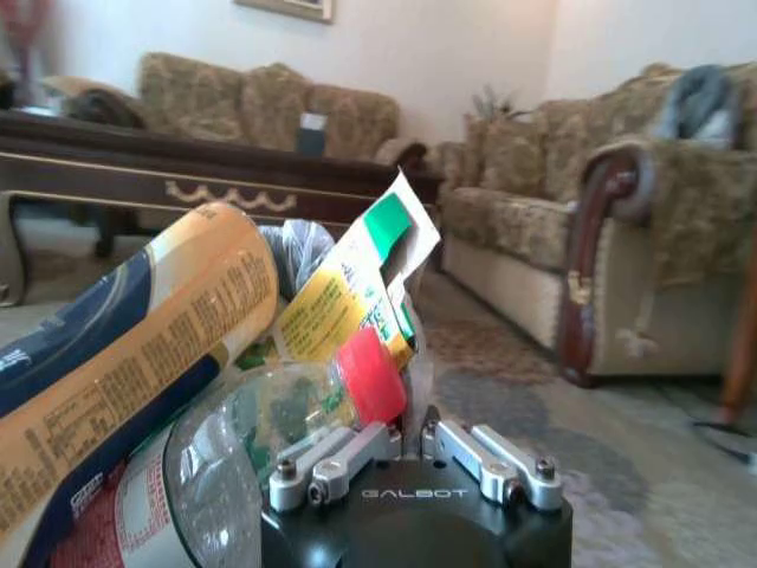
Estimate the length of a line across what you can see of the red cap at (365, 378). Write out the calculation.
True span ≈ 2.1 cm
Edges: (347, 386), (395, 367)
Apparent span = √((395 - 347)² + (386 - 367)²) = 52 px
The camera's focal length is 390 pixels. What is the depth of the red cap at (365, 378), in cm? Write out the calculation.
Depth = focal length · true span / apparent span = 390 · 2.1 / 52 = 15.8 cm
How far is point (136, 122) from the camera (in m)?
2.38
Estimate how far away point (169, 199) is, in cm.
144.9
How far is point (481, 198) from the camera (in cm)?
207.8
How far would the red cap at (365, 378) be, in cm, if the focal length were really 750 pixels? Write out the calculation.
Depth = focal length · true span / apparent span = 750 · 2.1 / 52 = 30.3 cm
